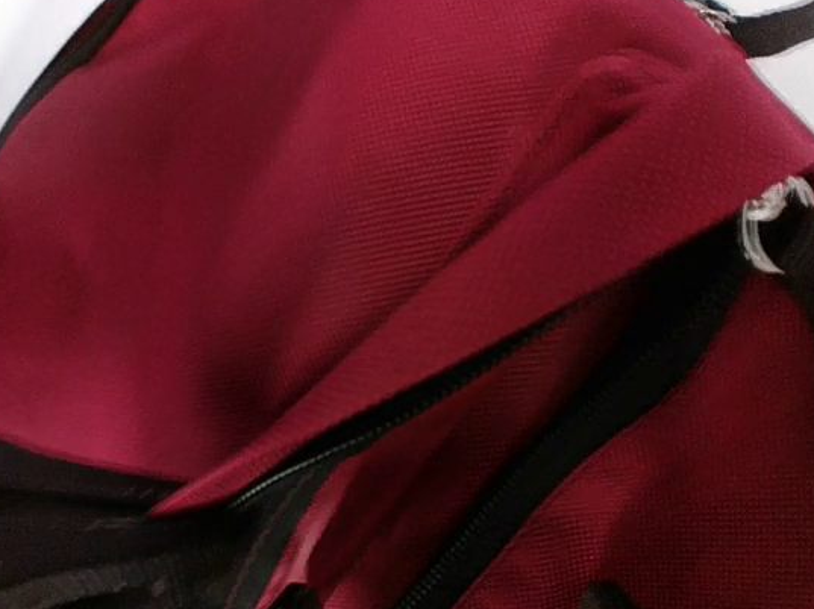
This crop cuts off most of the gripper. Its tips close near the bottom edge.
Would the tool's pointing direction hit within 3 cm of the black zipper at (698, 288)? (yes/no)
no

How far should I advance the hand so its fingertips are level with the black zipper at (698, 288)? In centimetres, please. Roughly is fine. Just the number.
2

